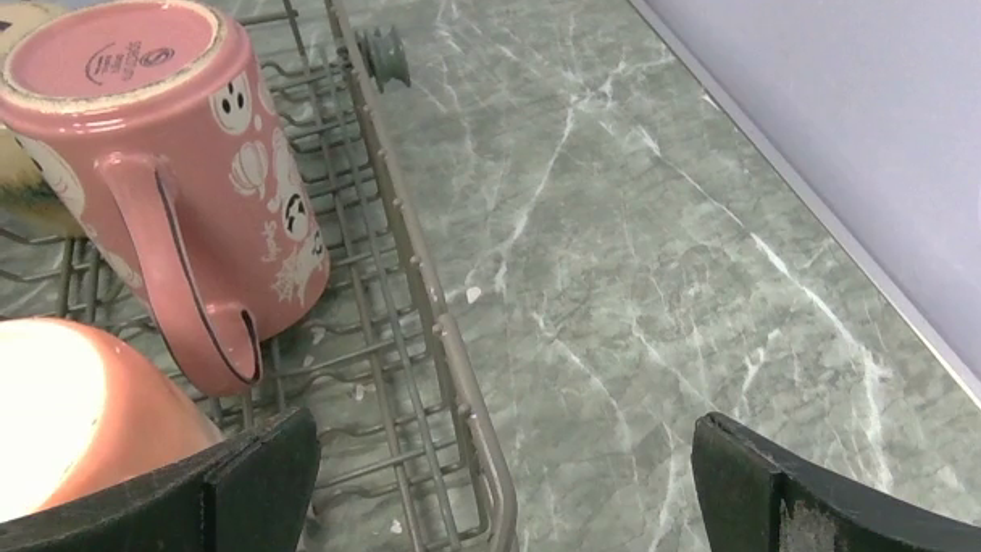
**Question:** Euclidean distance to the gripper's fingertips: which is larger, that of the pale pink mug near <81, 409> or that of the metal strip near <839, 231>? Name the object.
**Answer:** metal strip

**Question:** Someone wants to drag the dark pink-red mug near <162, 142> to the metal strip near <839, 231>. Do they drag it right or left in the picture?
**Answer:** right

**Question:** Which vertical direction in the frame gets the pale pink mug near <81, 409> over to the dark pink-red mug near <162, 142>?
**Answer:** up

